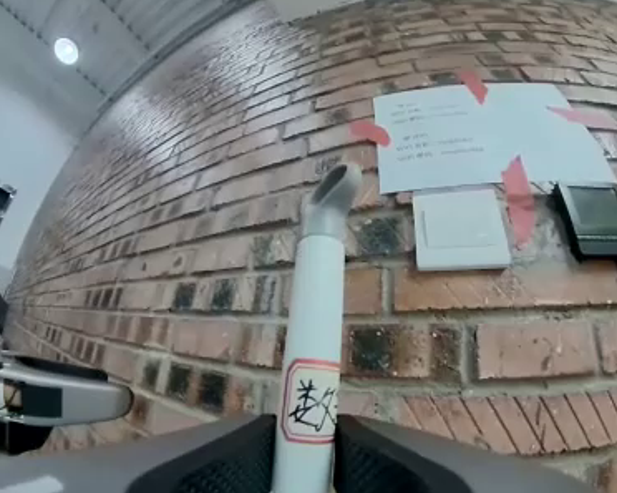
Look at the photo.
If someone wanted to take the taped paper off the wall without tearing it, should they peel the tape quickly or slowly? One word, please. Slowly
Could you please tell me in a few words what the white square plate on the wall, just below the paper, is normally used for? Switching lights on and off
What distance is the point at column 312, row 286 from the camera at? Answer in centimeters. 10.3
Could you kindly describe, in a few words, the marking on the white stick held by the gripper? Black handwritten character in a red border
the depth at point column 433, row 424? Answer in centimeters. 16.0
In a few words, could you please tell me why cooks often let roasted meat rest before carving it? So it keeps its juices
